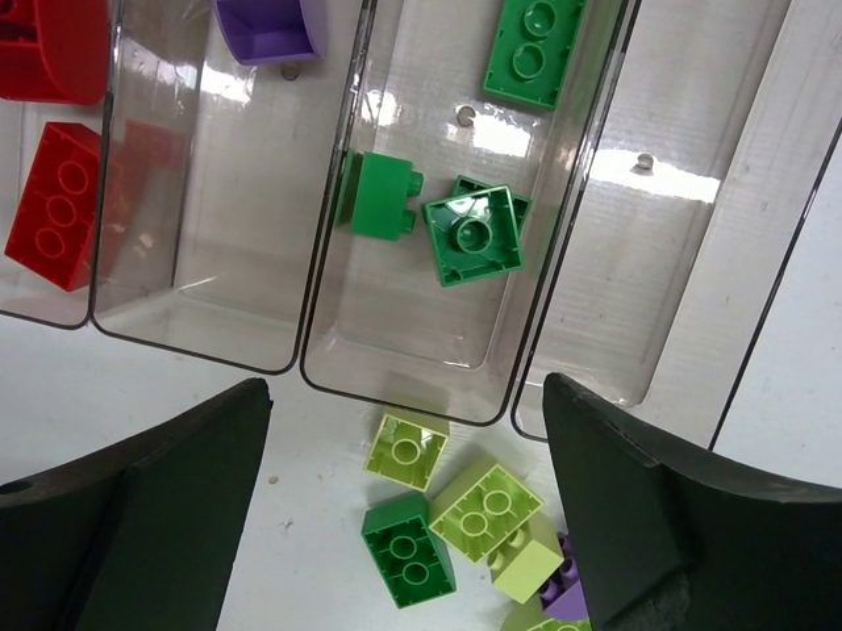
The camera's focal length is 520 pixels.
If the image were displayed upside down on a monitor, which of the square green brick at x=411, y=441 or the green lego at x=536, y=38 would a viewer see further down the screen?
the green lego
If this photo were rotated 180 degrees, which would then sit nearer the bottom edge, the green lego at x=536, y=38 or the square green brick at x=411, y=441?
the green lego
